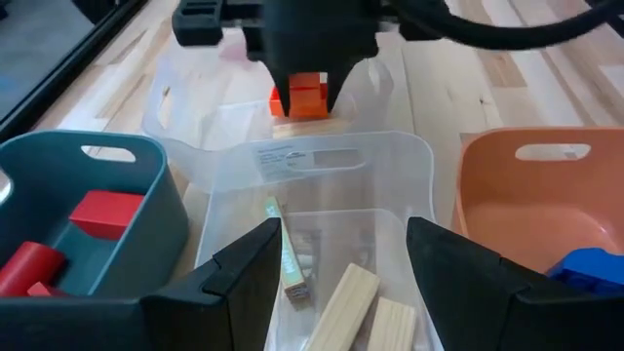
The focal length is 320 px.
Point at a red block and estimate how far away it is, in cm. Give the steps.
Position in the image: (104, 211)
Edges: (90, 235), (115, 192)
Size in the image = √((115 − 90)² + (235 − 192)²) = 50 px
Actual size ≈ 4.2 cm
Depth = focal length × actual size / size in the image = 320 × 4.2 / 50 = 26.9 cm
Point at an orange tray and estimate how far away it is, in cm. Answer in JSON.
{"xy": [540, 208], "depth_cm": 24.7}
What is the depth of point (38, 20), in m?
2.607
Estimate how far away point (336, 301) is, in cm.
20.3
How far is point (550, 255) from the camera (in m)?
0.227
